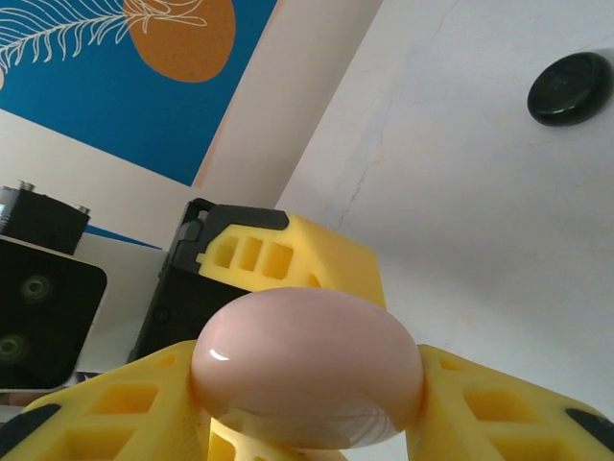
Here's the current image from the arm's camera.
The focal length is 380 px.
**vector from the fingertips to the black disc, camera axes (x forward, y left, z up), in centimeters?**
(14.5, -17.0, 12.3)

